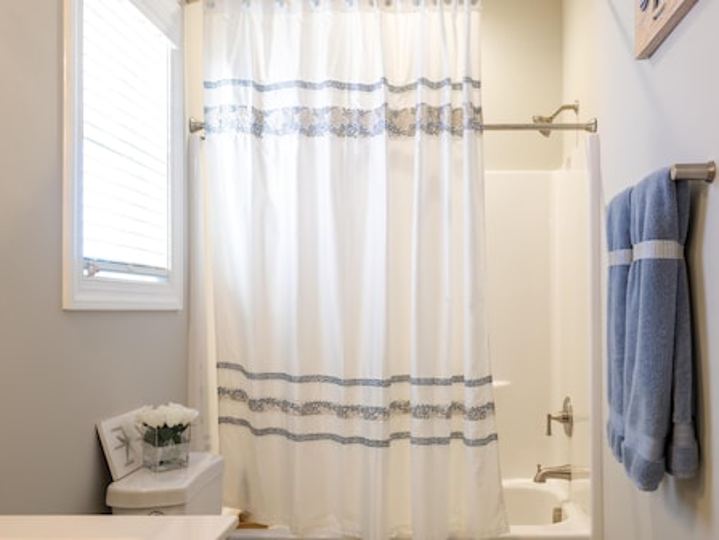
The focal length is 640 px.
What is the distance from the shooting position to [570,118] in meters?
2.86

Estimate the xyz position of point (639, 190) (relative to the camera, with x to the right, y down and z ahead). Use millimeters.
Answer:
(638, -181, 1433)

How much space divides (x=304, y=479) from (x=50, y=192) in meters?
1.25

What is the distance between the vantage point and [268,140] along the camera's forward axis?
2.27 m

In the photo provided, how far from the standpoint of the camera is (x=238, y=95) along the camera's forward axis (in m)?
2.28

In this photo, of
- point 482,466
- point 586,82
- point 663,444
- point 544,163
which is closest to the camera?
point 663,444

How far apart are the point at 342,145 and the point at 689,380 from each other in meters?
1.36

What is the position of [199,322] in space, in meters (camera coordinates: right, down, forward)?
(-0.55, 0.18, 2.27)

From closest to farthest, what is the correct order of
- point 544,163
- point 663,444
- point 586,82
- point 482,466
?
1. point 663,444
2. point 482,466
3. point 586,82
4. point 544,163

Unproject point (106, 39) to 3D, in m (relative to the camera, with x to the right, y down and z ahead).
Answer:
(-0.67, -0.61, 1.77)

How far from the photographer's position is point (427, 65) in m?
2.20

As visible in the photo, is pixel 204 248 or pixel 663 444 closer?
pixel 663 444

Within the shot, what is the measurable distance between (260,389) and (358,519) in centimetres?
56

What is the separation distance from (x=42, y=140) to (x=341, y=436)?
1285mm

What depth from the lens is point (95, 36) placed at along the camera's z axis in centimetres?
171

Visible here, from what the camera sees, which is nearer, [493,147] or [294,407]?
[294,407]

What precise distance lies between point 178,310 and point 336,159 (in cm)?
74

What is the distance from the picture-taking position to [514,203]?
9.78 ft

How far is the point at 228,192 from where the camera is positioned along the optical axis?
7.44 ft

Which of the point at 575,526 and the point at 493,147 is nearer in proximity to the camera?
the point at 575,526

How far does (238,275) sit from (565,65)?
184 cm

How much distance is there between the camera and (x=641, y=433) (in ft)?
4.41

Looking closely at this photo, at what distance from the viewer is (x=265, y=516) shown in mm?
2226
